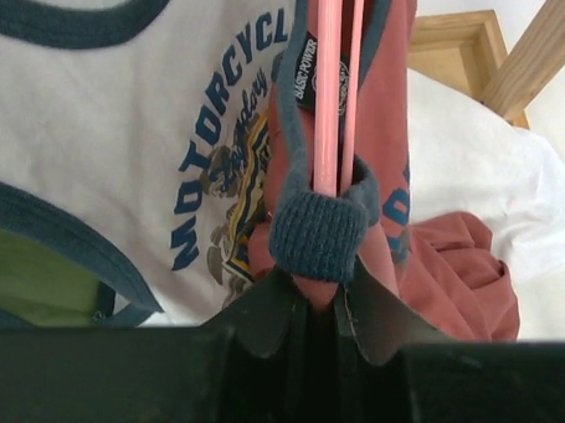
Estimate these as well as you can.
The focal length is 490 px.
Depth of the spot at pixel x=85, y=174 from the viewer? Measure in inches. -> Approximately 8.2 inches.
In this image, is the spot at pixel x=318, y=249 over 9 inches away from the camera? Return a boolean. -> False
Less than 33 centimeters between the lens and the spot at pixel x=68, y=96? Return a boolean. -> True
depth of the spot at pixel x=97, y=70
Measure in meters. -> Approximately 0.212 meters.
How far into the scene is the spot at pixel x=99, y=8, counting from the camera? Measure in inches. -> Approximately 8.8 inches.
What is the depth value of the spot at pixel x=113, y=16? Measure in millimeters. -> Approximately 216 millimeters.
